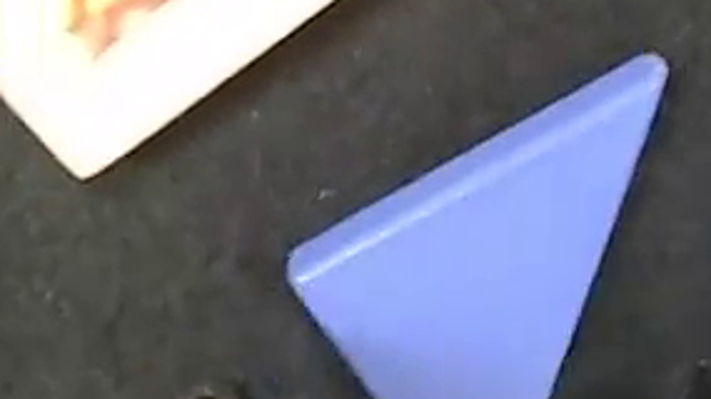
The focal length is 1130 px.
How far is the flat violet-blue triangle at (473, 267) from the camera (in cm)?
13.9
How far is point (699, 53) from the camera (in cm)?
12.9
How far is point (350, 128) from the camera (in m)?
0.132
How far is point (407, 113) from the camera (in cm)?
13.1
